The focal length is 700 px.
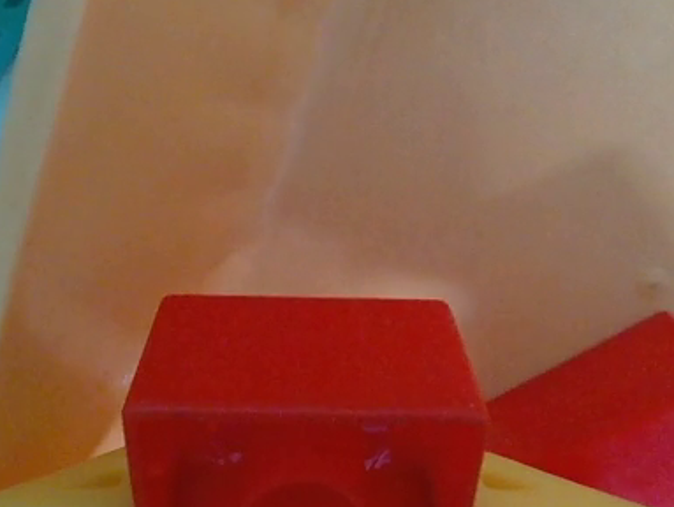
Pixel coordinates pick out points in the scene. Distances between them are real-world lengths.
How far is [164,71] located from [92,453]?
57mm

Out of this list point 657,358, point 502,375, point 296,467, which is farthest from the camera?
point 502,375

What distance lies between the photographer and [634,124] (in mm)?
115

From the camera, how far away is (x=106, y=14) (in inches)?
2.56

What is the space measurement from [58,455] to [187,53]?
0.181 ft

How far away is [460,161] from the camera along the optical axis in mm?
120

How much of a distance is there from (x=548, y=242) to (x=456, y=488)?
0.217ft

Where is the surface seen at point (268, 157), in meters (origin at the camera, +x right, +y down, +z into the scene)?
(-0.012, -0.017, 0.122)

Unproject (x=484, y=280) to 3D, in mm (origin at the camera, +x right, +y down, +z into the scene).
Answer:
(26, 5, 124)

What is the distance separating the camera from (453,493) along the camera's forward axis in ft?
0.212

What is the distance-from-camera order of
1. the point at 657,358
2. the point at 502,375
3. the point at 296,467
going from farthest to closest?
the point at 502,375, the point at 657,358, the point at 296,467

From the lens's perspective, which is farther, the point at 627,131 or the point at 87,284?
the point at 627,131

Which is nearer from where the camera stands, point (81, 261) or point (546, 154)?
point (81, 261)

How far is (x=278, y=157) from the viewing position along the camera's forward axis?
123mm

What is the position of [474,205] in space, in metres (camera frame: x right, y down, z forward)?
(0.024, -0.008, 0.121)

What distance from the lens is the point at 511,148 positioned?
0.119 meters

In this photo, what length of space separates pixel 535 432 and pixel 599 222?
0.122 ft

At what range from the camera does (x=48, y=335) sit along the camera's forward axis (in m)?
0.077

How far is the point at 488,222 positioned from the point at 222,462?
74 millimetres

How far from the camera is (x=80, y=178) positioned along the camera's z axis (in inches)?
2.80

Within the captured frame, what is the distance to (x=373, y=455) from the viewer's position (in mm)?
62

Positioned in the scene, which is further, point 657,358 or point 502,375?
point 502,375

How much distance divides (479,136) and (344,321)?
60mm
